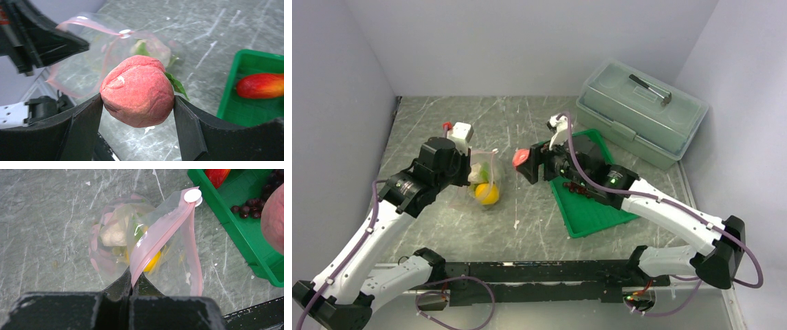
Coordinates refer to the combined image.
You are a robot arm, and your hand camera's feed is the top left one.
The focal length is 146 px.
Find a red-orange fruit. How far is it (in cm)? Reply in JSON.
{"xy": [262, 86], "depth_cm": 29.6}
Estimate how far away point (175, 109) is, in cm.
13.4
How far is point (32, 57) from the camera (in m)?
0.197
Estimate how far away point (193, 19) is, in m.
0.456
